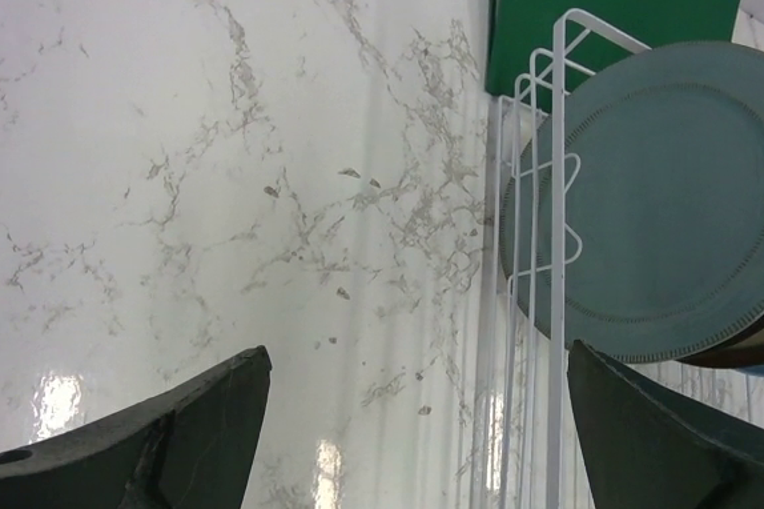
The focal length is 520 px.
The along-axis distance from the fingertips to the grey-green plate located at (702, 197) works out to 17.2 centimeters.
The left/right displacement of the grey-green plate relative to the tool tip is 17.8 centimeters to the right.
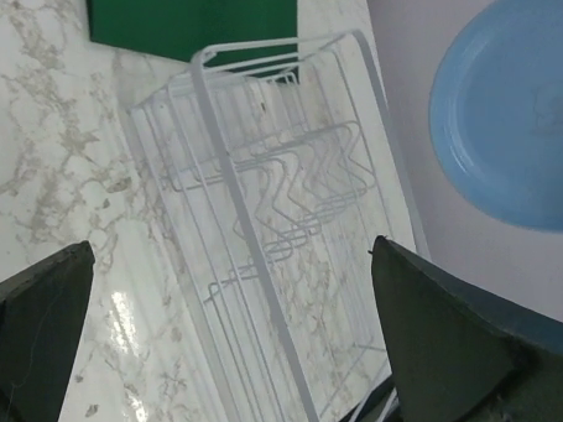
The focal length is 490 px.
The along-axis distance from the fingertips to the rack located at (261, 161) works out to 28.9 centimeters.
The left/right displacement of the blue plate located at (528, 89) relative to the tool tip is 24.0 centimeters to the right.
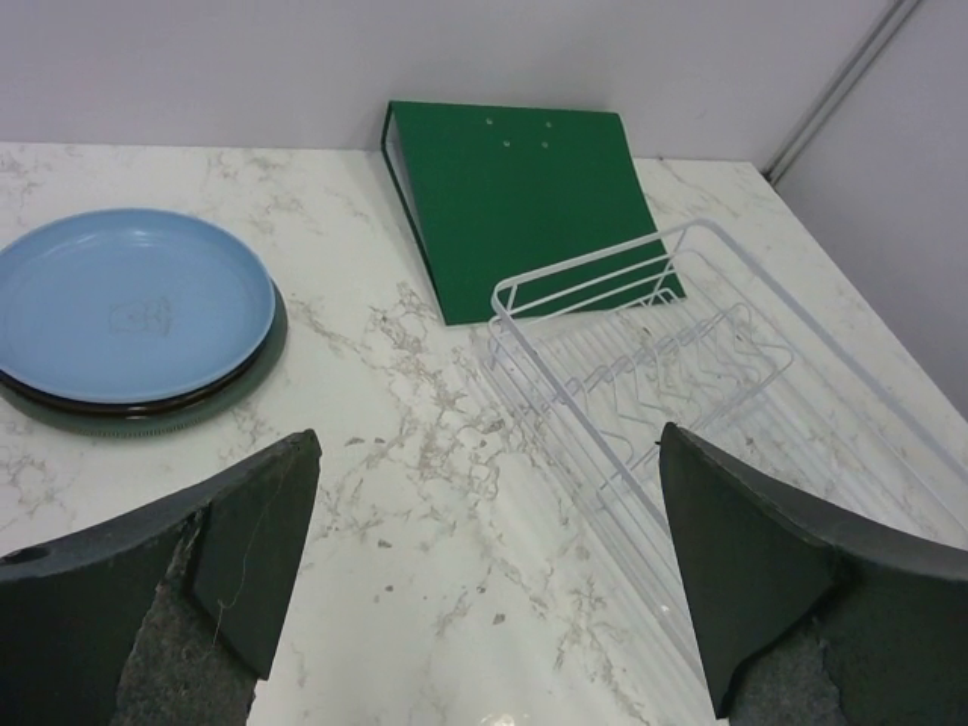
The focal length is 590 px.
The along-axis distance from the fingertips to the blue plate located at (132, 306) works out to 25.6 centimeters.
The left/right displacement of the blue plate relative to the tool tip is 28.6 centimeters to the left.
